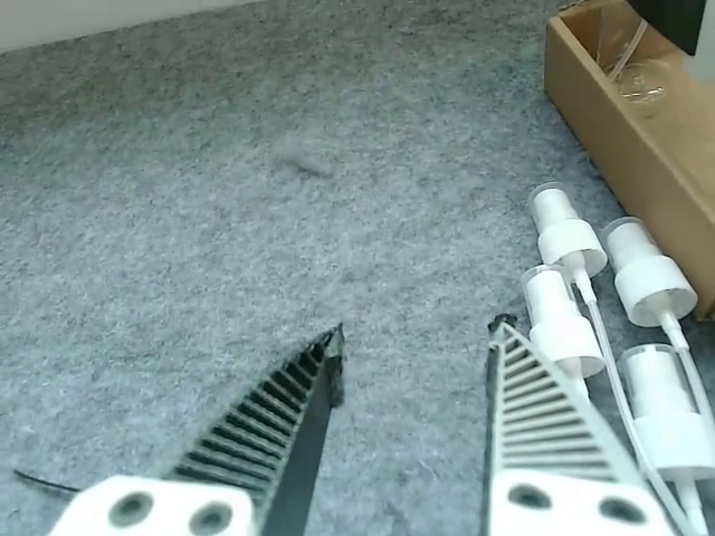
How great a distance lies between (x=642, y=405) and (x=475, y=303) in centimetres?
7.1

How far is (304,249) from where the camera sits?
248mm

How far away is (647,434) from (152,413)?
7.39 inches

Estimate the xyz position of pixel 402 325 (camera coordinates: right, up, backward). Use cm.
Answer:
(2.0, -2.5, -21.5)

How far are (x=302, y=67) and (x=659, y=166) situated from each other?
22.4cm

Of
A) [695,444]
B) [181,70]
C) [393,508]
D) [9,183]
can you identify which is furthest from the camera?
[181,70]

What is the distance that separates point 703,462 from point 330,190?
0.192m

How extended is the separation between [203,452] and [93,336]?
18.4cm

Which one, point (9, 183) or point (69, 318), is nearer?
point (69, 318)

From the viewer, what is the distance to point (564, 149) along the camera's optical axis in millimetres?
250

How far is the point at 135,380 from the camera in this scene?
22.6 centimetres

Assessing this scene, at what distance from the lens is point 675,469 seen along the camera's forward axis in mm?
153

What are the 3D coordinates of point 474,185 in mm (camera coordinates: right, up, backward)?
(58, 40, -249)

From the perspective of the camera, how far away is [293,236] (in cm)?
25.4

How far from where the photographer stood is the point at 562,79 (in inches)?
9.72

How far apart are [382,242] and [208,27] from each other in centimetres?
24.8

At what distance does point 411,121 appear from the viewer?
0.282 metres

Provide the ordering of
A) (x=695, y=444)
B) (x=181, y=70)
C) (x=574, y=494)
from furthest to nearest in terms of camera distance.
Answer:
1. (x=181, y=70)
2. (x=695, y=444)
3. (x=574, y=494)

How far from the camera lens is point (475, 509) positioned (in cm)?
17.2

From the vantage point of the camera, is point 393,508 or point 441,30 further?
point 441,30

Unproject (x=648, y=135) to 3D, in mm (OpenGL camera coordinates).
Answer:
(111, 50, -193)

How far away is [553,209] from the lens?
21.5 cm

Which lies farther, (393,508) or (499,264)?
(499,264)
